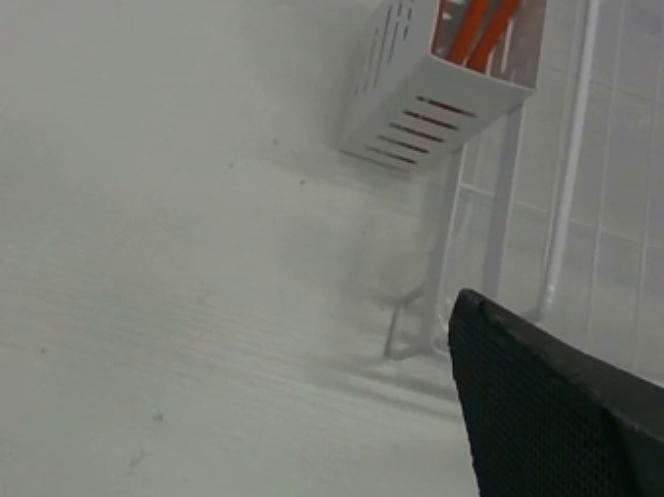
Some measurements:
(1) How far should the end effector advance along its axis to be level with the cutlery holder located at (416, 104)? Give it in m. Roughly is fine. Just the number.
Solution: 0.18
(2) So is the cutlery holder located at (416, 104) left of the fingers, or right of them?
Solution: right
